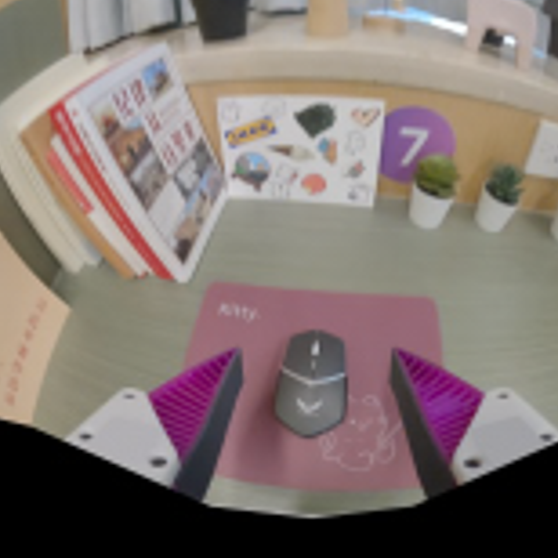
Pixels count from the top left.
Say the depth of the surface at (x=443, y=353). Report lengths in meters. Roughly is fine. 0.29 m
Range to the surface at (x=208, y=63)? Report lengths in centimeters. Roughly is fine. 31 cm
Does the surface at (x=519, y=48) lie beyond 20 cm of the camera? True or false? true
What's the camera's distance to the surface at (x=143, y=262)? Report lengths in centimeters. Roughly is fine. 37 cm
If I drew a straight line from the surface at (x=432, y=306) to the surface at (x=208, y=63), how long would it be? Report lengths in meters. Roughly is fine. 0.39 m
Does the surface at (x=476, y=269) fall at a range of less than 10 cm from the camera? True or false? false
